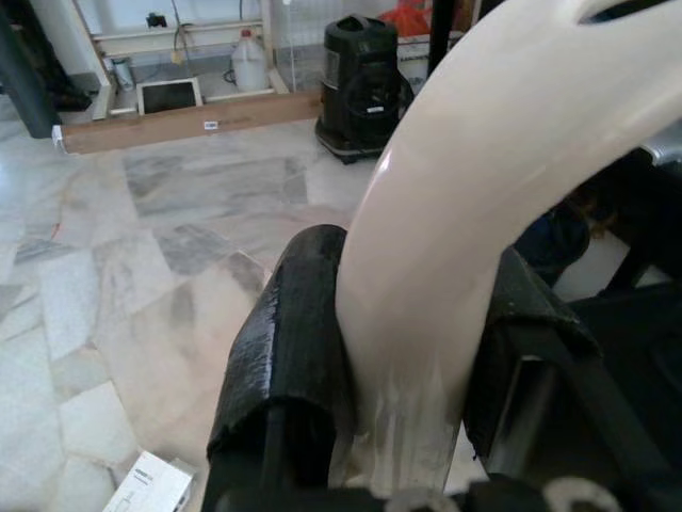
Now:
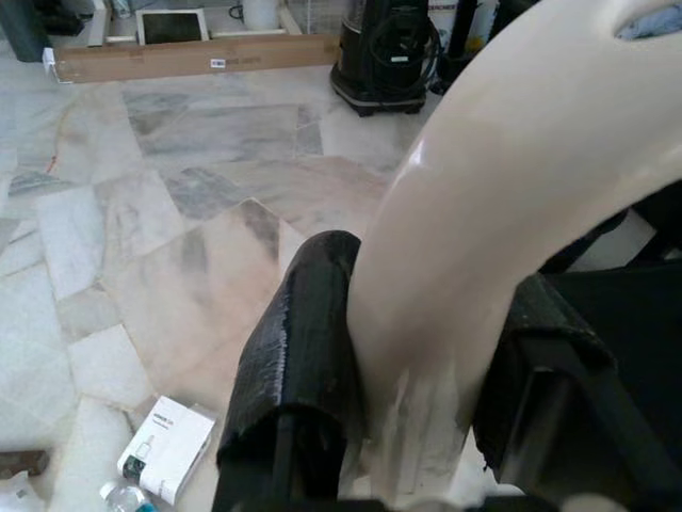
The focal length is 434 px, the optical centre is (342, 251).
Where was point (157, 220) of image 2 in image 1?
[149, 277]
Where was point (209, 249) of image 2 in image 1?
[196, 302]
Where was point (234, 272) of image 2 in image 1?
[220, 324]
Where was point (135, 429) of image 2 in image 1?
[117, 485]
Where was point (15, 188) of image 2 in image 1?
[21, 256]
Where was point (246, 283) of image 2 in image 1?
[231, 334]
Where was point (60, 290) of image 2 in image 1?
[55, 351]
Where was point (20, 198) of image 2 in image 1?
[25, 265]
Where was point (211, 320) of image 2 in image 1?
[196, 372]
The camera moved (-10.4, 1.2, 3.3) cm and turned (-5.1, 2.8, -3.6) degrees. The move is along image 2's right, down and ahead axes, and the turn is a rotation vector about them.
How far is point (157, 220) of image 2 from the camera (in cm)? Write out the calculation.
Match in image 1: (149, 277)
Lens distortion: small
With the camera's turn undone = (149, 277) rotated by (5.1, -2.8, 3.6) degrees = (123, 225)
Disparity in x = 123 - 157 = -34 px
Pixels from centre = 123 - 342 = -219 px
Depth = (focal length * move right - pixels from centre * move ahead) / disparity = (434 * (-10.4) - (-219) * 3.3) / (-34) = (-4513.6 - (-722.7)) / (-34) = -3790.9 / (-34) = 111.5 cm
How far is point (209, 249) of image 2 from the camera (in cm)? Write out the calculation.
Match in image 1: (196, 302)
Lens distortion: small
With the camera's turn undone = (196, 302) rotated by (5.1, -2.8, 3.6) degrees = (171, 254)
Disparity in x = 171 - 209 = -38 px
Pixels from centre = 171 - 342 = -171 px
Depth = (focal length * move right - pixels from centre * move ahead) / disparity = (434 * (-10.4) - (-171) * 3.3) / (-38) = (-4513.6 - (-564.3)) / (-38) = -3949.3 / (-38) = 103.9 cm
